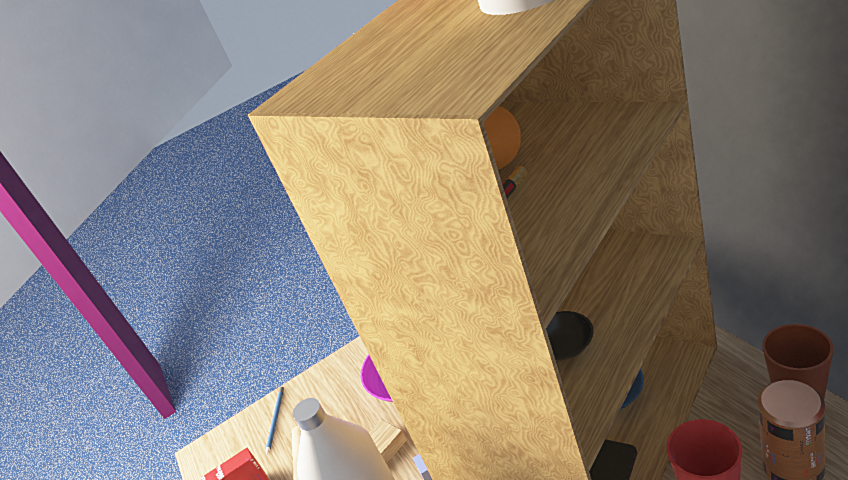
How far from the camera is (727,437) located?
2.611 feet

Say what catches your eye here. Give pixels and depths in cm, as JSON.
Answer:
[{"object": "bowl", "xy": [569, 334], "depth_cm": 84.6}, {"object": "cup", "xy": [798, 354], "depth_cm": 89.9}]

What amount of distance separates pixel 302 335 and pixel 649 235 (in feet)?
6.916

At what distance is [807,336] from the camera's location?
878mm

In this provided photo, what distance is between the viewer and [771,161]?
112.0cm

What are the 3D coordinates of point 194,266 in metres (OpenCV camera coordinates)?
(-1.152, 0.133, 3.594)

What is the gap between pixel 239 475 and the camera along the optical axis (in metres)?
1.048

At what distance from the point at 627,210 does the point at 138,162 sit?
184.43 inches

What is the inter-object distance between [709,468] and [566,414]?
303mm

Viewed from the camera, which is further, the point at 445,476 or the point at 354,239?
the point at 445,476

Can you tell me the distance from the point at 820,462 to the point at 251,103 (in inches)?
195.13

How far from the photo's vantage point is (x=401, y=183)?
1.865 ft

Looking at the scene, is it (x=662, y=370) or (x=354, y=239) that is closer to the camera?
(x=354, y=239)

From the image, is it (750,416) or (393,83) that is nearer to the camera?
(393,83)

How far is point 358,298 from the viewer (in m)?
0.725

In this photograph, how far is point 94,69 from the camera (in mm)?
4737

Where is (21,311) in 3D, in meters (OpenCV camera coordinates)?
(-2.134, 0.379, 3.796)

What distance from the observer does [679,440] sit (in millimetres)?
816
